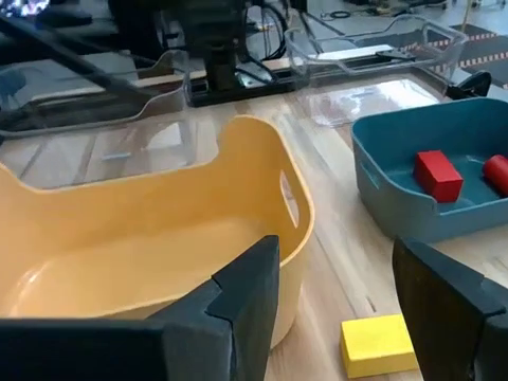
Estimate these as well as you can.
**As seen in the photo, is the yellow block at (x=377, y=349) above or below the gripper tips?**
below

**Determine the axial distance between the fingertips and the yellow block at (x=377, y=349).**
around 8.7 cm

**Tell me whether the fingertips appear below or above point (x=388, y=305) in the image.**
above

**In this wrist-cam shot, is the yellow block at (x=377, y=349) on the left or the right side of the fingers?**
right

